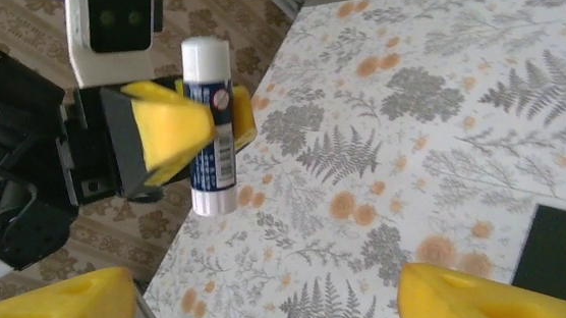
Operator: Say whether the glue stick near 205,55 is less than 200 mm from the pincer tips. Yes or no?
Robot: Yes.
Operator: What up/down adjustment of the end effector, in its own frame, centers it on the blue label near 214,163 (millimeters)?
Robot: down by 28
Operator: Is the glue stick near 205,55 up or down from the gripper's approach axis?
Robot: up
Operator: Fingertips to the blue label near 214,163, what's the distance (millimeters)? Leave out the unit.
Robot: 113
